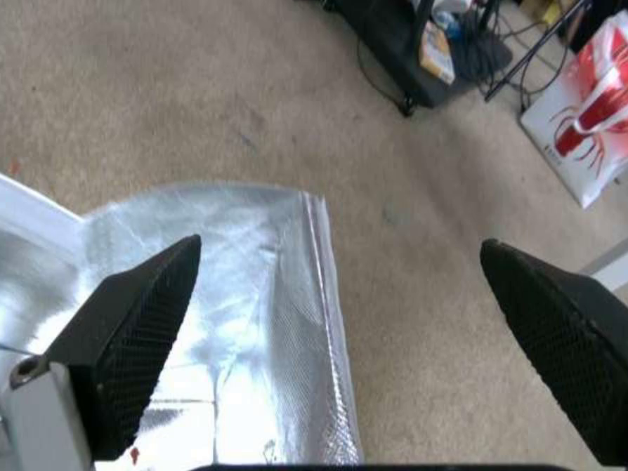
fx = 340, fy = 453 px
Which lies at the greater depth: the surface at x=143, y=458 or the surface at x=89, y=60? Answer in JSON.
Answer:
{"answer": "surface at x=89, y=60"}
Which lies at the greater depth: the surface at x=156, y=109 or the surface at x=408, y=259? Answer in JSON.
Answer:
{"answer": "surface at x=408, y=259"}
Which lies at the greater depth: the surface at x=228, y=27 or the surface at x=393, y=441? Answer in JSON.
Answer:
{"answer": "surface at x=228, y=27"}
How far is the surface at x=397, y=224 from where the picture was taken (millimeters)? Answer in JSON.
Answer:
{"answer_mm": 667}
